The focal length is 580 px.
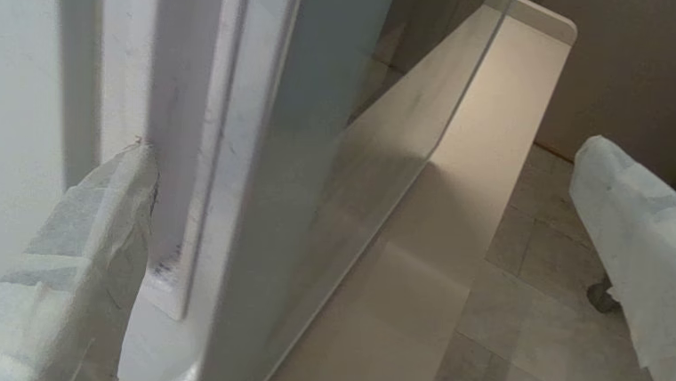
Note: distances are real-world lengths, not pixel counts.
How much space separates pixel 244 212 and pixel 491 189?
44.6cm

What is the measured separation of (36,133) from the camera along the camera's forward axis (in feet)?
0.47

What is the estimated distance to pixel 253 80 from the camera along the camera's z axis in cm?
11.9

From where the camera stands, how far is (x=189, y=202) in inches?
5.24

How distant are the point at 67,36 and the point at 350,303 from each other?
0.30m

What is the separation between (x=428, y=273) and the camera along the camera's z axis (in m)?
0.44

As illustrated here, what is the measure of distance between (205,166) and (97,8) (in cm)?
4.0

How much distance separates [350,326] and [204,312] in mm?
239

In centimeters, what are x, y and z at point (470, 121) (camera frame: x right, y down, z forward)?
(14.1, -7.4, 62.5)

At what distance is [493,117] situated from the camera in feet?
2.13

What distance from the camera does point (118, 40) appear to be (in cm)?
12.2

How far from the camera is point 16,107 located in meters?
0.14

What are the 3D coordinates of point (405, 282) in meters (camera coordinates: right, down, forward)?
(0.049, 0.067, 0.428)

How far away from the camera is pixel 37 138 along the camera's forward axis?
5.60 inches

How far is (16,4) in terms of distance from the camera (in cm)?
12.7

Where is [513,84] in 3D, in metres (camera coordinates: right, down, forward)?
(0.217, -0.132, 0.723)

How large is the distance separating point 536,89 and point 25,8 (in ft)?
2.25
